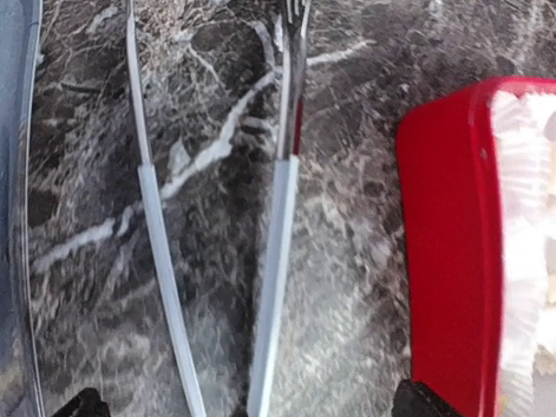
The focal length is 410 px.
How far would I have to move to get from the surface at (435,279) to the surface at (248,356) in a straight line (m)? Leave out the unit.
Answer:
0.084
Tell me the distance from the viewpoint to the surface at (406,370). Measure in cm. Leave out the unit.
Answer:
18.3
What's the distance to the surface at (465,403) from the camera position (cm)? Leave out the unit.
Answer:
14.2
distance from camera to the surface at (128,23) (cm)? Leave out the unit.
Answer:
14.6
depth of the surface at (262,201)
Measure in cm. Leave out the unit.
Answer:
16.2
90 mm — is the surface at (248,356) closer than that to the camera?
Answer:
Nope
